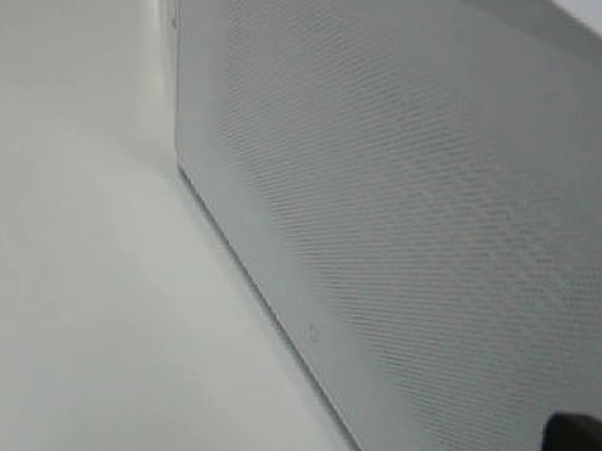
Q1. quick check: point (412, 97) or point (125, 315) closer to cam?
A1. Point (412, 97).

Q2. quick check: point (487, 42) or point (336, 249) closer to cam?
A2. Point (487, 42).

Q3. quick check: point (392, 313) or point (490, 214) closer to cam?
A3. Point (490, 214).

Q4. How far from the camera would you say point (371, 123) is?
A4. 0.320 m.

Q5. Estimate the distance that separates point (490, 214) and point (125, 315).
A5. 0.240 m.

